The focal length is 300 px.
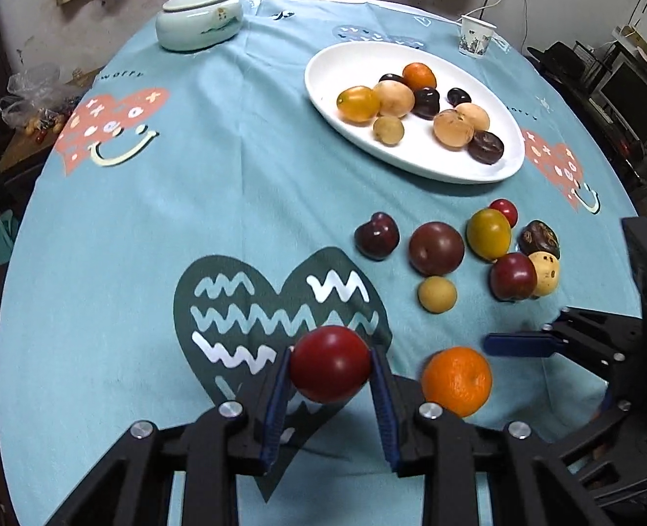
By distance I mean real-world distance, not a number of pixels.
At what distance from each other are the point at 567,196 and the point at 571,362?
224 mm

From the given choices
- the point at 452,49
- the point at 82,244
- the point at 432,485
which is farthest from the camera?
the point at 452,49

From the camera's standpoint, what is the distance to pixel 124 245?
191 millimetres

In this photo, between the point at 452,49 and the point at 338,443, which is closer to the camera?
the point at 338,443

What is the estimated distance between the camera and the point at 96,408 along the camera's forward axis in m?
0.140

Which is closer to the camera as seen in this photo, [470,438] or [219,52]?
[470,438]

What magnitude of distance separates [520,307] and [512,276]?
0.044 m

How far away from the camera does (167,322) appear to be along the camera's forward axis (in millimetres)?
174

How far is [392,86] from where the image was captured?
0.850 feet

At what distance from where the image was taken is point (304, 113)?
0.269 meters

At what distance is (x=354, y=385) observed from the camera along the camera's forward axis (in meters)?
0.109

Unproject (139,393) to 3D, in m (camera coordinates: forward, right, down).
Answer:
(0.152, -0.118, 0.081)

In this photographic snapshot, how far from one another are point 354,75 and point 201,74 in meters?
0.185

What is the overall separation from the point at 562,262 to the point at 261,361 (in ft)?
1.003

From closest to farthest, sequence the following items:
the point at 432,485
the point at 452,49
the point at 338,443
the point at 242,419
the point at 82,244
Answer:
the point at 432,485, the point at 242,419, the point at 338,443, the point at 82,244, the point at 452,49

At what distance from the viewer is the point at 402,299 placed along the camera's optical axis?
0.666ft

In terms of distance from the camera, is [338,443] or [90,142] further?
[90,142]

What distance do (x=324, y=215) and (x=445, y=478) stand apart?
0.194m

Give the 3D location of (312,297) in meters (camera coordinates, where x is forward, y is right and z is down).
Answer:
(0.193, -0.007, 0.022)

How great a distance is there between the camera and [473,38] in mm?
399

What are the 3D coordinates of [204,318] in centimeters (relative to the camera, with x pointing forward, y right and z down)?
(18.0, -7.6, 3.5)

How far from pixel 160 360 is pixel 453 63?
1.868 ft

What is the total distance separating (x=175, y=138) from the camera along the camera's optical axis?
0.787ft
